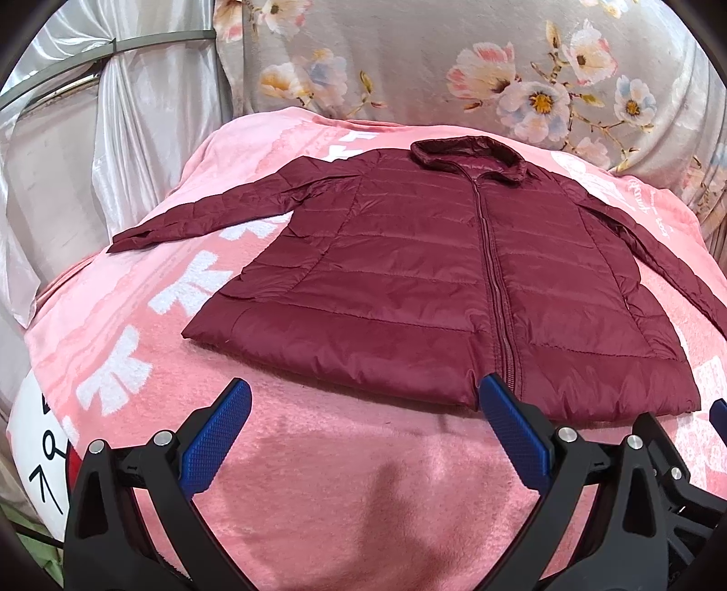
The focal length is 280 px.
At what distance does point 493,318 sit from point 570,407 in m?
0.089

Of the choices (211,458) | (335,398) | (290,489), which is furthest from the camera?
(335,398)

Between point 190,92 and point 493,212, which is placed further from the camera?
point 190,92

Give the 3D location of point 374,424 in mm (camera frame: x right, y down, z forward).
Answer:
(7, 87, 174)

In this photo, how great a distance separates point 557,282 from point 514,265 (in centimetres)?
5.0

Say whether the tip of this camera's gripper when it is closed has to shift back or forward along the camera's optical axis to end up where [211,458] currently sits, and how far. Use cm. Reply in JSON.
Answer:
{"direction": "back", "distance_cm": 6.2}

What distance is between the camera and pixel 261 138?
60.7 cm

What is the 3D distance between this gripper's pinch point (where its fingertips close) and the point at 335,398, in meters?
0.075

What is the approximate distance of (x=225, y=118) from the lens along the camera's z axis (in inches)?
26.70

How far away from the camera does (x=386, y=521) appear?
0.123 meters

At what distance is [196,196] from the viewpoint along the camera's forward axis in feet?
1.743

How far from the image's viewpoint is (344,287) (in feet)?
0.798

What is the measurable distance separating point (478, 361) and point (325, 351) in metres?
0.099

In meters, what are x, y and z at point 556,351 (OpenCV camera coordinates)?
(0.139, 0.041, 0.163)

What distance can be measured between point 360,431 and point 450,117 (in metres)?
0.783

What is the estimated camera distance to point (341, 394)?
0.192 meters

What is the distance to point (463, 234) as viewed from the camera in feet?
1.008

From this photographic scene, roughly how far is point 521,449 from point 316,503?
130 mm

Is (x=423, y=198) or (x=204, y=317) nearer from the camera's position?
(x=204, y=317)

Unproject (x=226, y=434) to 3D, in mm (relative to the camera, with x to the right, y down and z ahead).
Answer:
(-49, 50, 82)

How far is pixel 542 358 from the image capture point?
0.519 ft

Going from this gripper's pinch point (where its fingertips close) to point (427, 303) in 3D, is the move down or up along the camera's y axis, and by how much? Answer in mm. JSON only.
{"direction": "up", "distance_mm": 28}

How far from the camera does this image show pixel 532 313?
19.4 centimetres

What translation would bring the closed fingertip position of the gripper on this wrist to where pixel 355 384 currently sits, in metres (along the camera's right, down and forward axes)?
(-0.005, 0.021, 0.037)

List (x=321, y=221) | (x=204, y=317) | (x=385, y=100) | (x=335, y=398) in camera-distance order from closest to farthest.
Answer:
(x=335, y=398) < (x=204, y=317) < (x=321, y=221) < (x=385, y=100)

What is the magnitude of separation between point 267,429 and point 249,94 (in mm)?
920

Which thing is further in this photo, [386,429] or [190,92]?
[190,92]
